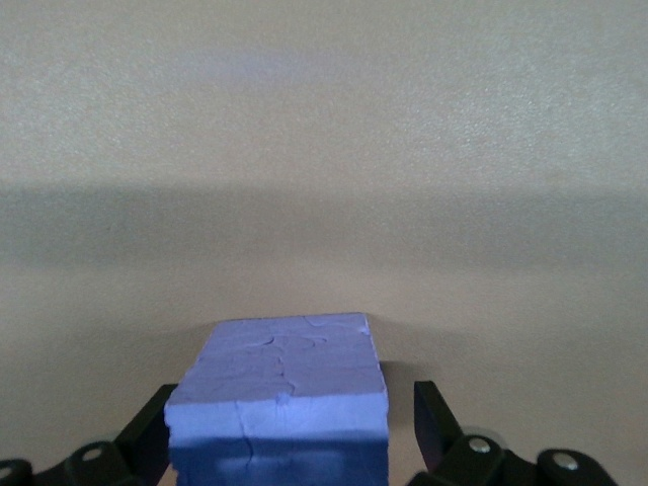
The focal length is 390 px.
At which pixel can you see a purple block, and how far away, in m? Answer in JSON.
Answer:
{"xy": [278, 400], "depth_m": 0.107}

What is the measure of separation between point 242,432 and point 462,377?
0.101m

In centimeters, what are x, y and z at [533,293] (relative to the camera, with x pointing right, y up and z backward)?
(8.5, -2.0, -16.0)

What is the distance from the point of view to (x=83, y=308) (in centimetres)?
15.7

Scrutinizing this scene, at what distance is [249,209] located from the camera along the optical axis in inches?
5.96

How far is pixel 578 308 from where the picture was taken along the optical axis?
162 millimetres

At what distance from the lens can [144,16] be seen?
0.138 meters

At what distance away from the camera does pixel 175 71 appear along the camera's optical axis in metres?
0.141

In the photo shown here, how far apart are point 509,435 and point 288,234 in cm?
13.2

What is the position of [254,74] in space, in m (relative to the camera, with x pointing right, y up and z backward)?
(-0.026, 0.062, -0.142)

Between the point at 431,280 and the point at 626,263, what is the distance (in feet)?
0.264

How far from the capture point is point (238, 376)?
0.118 meters

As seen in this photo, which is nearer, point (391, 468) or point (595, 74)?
point (595, 74)

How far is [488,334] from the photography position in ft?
0.535

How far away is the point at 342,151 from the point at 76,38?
0.103 meters

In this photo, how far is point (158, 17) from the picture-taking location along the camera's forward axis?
0.453 ft

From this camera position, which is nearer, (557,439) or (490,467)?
(490,467)

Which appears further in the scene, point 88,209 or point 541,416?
point 541,416
